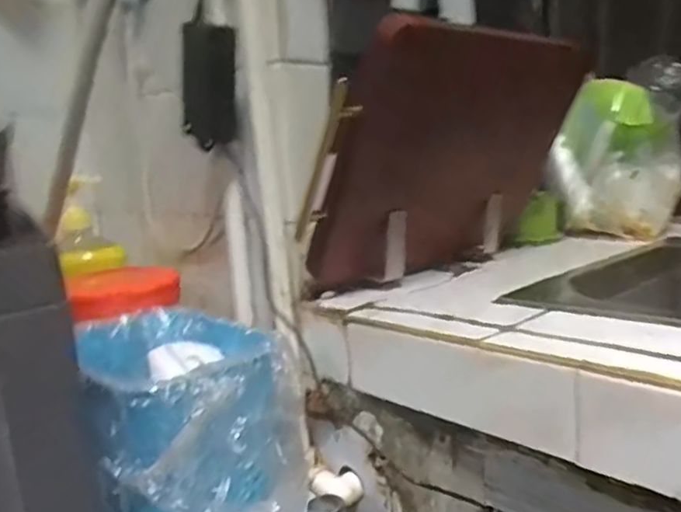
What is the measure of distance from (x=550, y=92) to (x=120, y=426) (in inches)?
20.75

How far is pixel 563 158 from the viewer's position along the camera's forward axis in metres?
0.83

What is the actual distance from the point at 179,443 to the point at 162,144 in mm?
420

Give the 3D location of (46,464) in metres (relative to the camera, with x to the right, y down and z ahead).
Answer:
(-0.186, 0.132, 0.388)

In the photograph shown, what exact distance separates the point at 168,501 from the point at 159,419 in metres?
0.06

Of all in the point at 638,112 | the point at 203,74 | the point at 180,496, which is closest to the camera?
the point at 180,496

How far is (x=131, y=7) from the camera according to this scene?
68.2 centimetres

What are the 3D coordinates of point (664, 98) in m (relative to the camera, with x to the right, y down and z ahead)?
(0.422, -0.205, 0.796)

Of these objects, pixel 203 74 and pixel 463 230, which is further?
pixel 463 230

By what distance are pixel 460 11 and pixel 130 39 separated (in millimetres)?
382

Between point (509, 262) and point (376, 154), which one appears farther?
point (509, 262)

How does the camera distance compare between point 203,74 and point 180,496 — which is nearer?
point 180,496

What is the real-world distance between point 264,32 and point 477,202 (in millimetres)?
285

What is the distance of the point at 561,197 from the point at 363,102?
45.7cm

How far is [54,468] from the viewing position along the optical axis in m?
0.39

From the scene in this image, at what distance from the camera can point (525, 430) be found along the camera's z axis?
0.42 m

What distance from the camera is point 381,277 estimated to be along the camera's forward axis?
61.3cm

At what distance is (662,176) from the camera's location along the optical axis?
785 millimetres

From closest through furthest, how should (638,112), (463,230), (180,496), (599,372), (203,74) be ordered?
1. (599,372)
2. (180,496)
3. (203,74)
4. (463,230)
5. (638,112)

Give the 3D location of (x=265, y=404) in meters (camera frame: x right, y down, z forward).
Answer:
(-0.060, 0.119, 0.490)

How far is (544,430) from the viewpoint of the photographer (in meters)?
0.41

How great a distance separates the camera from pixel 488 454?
0.47m

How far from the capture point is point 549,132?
69.2 cm
